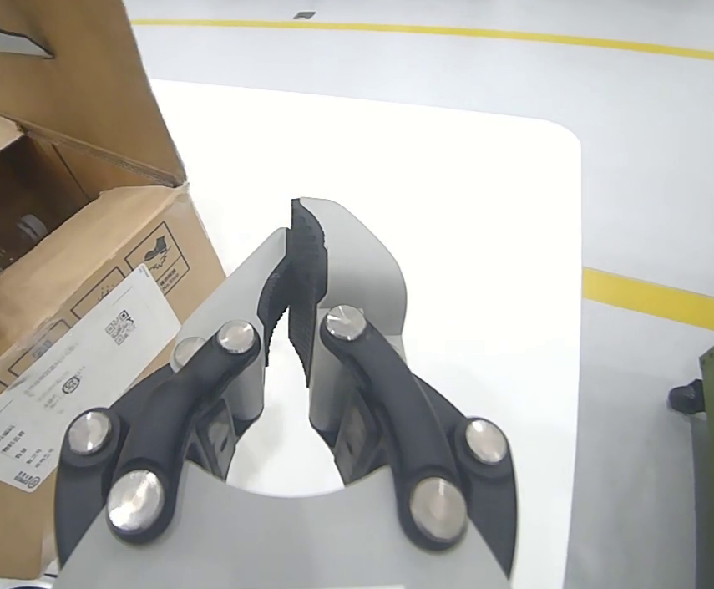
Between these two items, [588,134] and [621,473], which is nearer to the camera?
[621,473]

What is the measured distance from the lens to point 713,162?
1374mm

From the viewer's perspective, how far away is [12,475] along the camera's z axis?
21.3 centimetres

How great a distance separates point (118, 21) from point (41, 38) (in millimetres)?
81

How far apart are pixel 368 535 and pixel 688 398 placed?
1071 millimetres

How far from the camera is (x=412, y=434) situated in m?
0.075

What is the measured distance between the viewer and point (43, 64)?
0.211 metres

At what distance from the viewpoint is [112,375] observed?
0.249m

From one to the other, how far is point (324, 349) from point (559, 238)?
1.265 feet

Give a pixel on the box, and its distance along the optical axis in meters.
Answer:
(26, 340), 0.188 meters

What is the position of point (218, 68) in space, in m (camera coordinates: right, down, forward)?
(-0.721, -1.163, 1.863)

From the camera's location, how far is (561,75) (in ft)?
5.548

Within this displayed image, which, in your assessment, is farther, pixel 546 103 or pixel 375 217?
pixel 546 103

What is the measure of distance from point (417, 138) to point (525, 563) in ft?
1.391

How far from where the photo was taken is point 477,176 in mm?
460

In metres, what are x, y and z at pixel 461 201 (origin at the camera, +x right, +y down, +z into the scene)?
(0.109, -0.098, 0.440)

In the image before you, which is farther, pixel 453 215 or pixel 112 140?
pixel 453 215

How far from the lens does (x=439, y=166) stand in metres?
0.470
